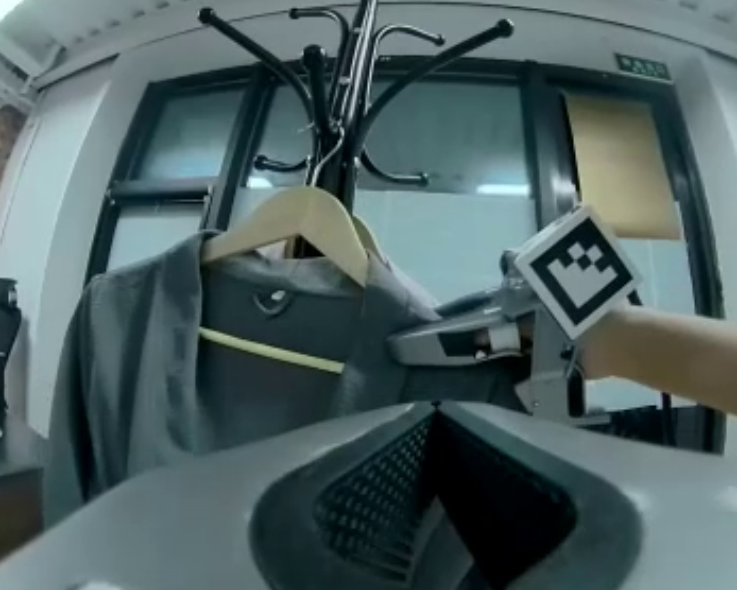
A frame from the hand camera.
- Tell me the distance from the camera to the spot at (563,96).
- 132.5 centimeters.
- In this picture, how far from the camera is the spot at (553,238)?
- 17.3 centimeters.
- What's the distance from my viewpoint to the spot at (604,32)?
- 103.5 centimeters.
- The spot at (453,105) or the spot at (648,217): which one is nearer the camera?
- The spot at (648,217).
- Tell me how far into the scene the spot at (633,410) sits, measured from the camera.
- 112.4 centimeters.
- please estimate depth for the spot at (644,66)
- 96.8 centimeters.
